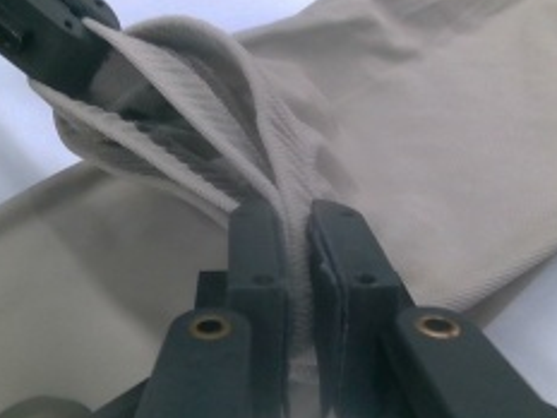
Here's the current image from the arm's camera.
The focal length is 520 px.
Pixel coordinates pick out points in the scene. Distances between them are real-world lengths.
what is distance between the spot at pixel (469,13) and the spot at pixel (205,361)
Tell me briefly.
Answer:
Roughly 26 centimetres in a straight line.
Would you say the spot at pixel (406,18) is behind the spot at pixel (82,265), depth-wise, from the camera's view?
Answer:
Yep
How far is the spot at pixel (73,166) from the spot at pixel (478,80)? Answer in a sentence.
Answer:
I get 19 centimetres.
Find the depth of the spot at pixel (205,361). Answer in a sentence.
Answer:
It's about 6 centimetres away.
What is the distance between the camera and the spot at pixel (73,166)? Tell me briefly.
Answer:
Looks like 22 centimetres.
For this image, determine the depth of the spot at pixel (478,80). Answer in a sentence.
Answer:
I'd estimate 25 centimetres.
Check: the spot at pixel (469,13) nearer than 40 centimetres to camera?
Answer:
Yep
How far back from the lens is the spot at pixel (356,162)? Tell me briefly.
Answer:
Depth: 21 centimetres.
